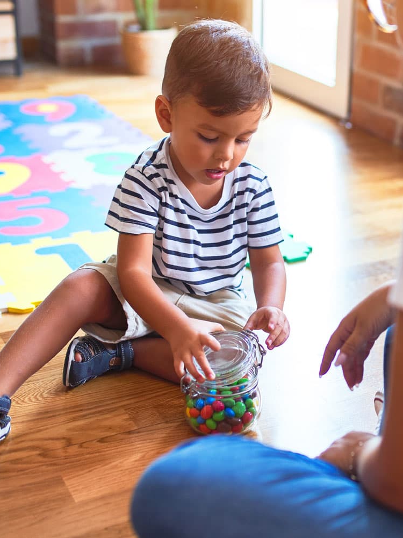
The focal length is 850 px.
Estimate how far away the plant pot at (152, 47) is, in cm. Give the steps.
Opposite edges: (121, 33), (177, 32)
Real size ≈ 23.6 cm
Size in the image = √((177 - 121)² + (33 - 32)²) = 56 px
Depth = focal length · real size / size in the image = 850 · 23.6 / 56 = 358.2 cm
